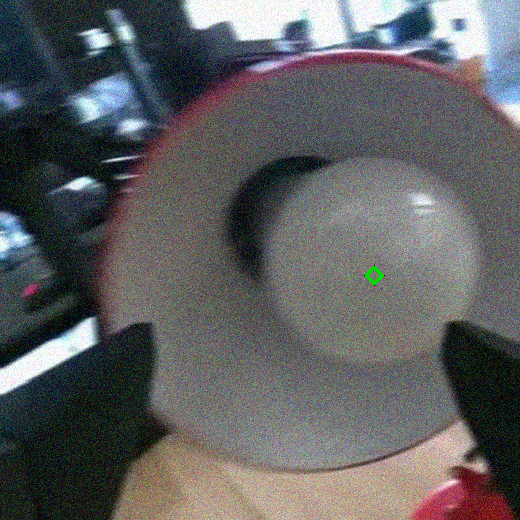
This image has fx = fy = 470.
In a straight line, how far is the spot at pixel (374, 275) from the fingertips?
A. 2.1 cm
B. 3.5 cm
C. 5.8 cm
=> B. 3.5 cm
